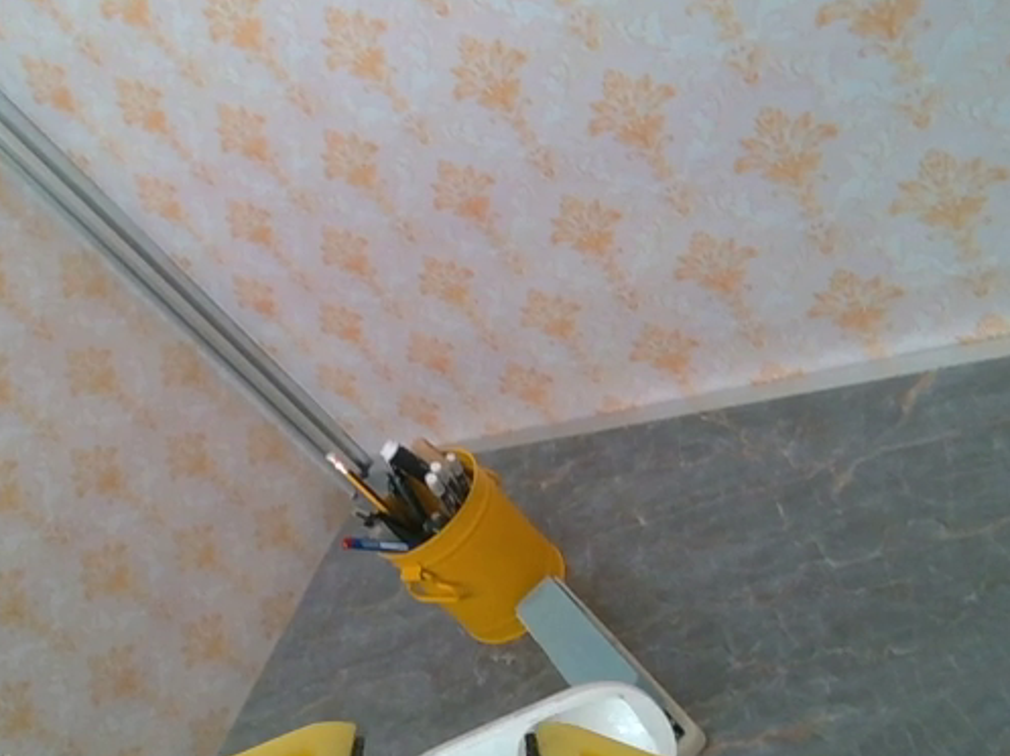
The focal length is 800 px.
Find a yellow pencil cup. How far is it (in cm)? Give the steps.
Position in the image: (474, 570)
Opposite edges: (443, 606), (516, 508)
Size in pixels = √((516 - 443)² + (606 - 508)²) = 122 px
Physical size ≈ 8.4 cm
Depth = focal length × physical size / size in pixels = 800 × 8.4 / 122 = 55.1 cm
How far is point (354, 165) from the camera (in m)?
0.61
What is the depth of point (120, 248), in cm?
76.6
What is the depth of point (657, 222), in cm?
54.5
